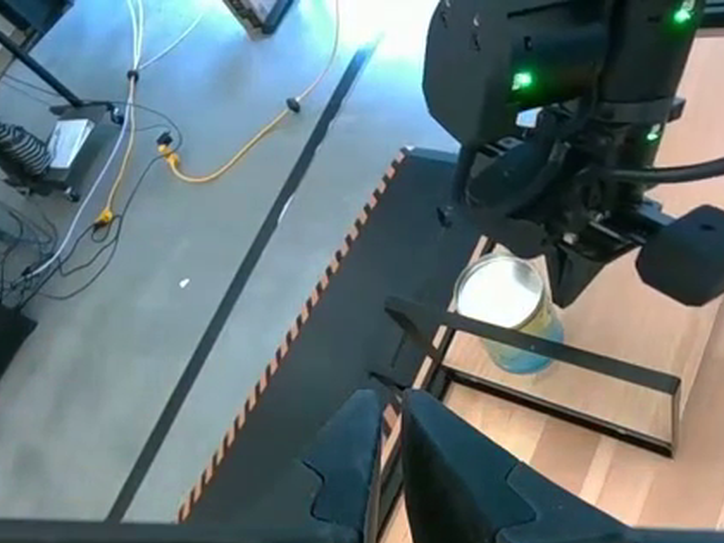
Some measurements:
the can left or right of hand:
right
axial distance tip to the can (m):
0.310
